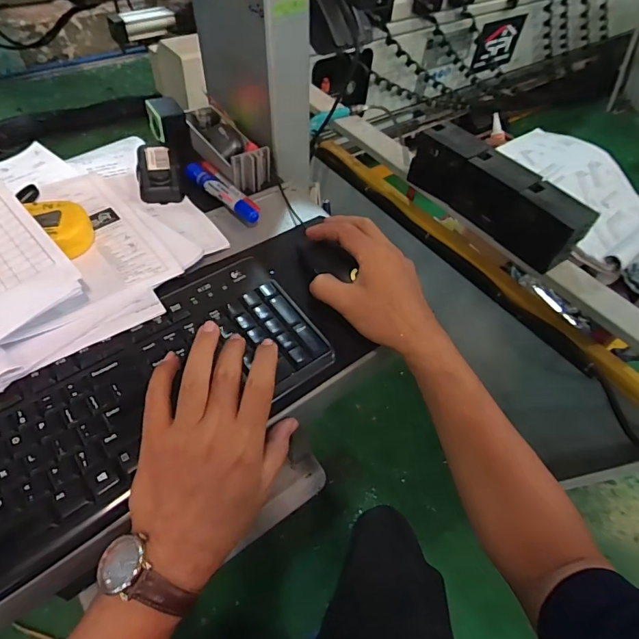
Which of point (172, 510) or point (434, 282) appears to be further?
point (434, 282)

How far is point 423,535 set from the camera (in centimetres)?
141.0

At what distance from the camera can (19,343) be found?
0.365 metres

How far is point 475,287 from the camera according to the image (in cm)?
119.1

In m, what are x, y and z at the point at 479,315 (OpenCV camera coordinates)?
(0.461, -0.013, 1.272)

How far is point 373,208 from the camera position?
1490mm

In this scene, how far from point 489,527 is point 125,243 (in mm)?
447

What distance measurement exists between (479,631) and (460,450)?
1.236 metres

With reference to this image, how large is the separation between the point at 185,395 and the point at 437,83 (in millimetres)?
2566

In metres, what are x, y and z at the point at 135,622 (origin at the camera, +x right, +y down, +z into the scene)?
(-0.116, 0.192, 0.280)

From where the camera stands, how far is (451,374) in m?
0.384

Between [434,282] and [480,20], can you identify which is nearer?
[434,282]

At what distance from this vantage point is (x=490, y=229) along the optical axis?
3.374 feet

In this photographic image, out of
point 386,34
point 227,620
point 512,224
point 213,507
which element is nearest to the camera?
point 213,507

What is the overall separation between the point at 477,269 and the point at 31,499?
3.521ft

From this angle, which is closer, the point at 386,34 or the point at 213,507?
the point at 213,507

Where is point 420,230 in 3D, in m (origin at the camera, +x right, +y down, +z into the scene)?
(0.293, -0.260, 1.287)

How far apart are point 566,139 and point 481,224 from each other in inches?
18.43

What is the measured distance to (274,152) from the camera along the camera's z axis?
59.0 cm

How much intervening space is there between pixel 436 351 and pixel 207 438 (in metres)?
0.204

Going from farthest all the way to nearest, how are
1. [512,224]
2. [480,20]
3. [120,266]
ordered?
1. [480,20]
2. [512,224]
3. [120,266]

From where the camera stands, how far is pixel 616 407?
0.948 metres

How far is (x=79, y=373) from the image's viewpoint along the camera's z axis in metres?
0.363
